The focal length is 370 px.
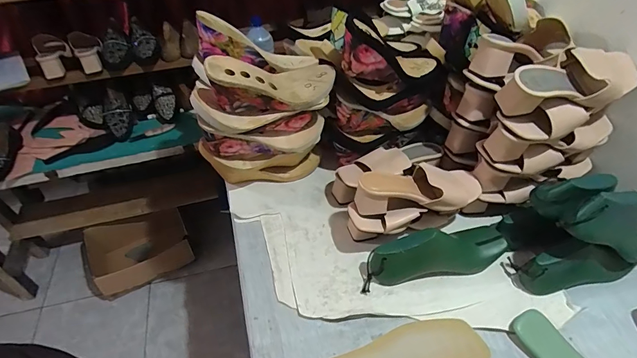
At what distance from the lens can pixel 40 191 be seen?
5.048 feet

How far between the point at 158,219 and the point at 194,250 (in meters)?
0.23

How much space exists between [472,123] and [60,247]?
5.485 feet

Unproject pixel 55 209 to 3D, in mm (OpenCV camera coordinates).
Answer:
(-1036, 121, 1449)

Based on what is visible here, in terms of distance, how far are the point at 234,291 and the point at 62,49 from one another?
1038 mm

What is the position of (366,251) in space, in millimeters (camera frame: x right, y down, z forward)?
(88, 135, 700)

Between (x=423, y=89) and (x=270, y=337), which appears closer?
(x=270, y=337)

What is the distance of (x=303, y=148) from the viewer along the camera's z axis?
75.6 centimetres

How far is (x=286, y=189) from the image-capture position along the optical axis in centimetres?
82.3

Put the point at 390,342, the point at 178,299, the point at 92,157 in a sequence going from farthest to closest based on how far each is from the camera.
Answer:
the point at 178,299 → the point at 92,157 → the point at 390,342

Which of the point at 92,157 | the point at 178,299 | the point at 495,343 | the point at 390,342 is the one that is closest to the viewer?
the point at 390,342

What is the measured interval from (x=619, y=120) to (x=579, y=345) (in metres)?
0.38

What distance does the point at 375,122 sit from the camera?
0.76 metres

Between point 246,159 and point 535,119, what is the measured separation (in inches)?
19.99

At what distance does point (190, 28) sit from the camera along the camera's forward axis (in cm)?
109.7

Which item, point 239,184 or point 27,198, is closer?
point 239,184

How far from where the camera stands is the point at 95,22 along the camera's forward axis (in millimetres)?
1165

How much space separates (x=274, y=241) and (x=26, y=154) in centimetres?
87.6

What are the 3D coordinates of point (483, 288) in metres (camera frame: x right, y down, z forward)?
(0.278, 0.185, 0.646)

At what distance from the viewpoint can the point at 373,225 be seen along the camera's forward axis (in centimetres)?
64.5

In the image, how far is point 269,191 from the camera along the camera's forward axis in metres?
0.82

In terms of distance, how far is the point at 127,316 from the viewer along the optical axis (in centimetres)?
138.0

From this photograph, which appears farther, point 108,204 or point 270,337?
point 108,204
